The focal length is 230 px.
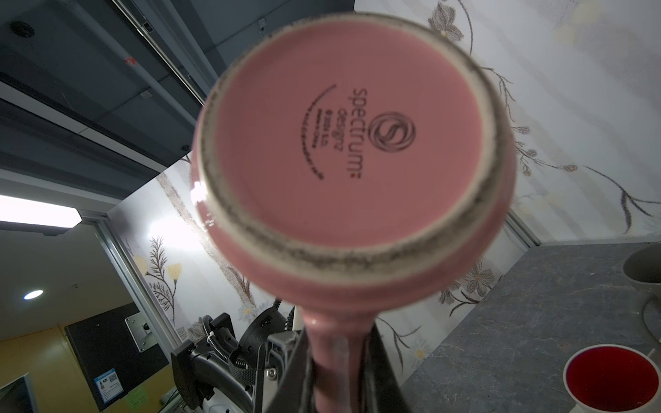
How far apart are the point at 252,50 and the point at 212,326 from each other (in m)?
0.47

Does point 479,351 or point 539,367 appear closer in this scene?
point 539,367

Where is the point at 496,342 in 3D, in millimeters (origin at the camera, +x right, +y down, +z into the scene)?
(353, 304, 526)

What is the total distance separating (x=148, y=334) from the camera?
754 mm

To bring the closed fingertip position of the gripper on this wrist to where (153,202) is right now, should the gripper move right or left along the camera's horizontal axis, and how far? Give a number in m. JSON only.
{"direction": "left", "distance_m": 0.611}

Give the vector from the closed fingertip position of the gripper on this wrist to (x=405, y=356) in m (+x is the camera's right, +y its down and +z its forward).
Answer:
(0.196, 0.388, 0.596)

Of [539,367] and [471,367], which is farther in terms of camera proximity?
[471,367]

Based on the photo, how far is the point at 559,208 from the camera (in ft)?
2.04

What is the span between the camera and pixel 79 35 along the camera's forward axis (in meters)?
1.79

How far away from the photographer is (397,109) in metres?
0.06

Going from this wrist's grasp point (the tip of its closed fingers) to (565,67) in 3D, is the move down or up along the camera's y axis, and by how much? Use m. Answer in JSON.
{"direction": "up", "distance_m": 0.287}

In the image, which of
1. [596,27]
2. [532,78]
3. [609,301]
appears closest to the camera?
[596,27]

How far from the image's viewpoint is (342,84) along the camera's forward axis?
0.214ft

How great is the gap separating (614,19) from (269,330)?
0.66 metres

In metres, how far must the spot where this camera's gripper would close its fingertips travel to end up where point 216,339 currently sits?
0.39

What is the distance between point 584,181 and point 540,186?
10.2 centimetres

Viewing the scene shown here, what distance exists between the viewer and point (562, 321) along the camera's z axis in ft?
1.47

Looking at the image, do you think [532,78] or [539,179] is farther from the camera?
[539,179]

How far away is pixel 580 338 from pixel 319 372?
1.867 feet

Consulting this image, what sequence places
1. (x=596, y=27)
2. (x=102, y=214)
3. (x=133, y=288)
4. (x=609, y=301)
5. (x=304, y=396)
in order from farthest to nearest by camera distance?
(x=102, y=214) > (x=133, y=288) > (x=609, y=301) > (x=596, y=27) > (x=304, y=396)

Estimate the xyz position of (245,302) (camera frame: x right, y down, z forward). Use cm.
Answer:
(-28.7, 29.9, 71.2)

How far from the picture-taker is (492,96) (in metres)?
0.06

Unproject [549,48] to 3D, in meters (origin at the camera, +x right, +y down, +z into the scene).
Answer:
(0.405, -0.273, 0.449)

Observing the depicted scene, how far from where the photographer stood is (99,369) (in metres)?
0.63

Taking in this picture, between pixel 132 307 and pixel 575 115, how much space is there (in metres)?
1.30

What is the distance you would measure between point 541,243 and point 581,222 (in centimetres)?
15.9

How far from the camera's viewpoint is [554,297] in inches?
20.05
